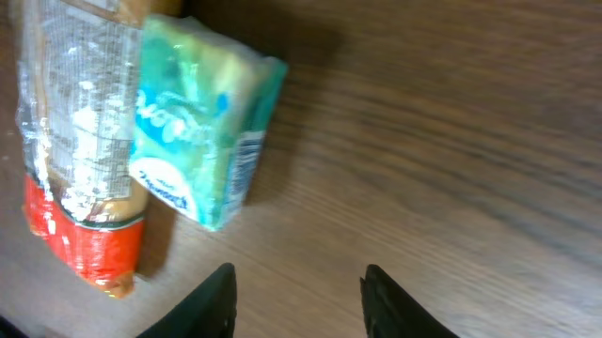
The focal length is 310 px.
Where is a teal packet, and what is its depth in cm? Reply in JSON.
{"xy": [210, 83], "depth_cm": 10.9}
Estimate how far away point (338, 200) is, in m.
0.133
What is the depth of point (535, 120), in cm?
9.8
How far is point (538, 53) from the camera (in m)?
0.093
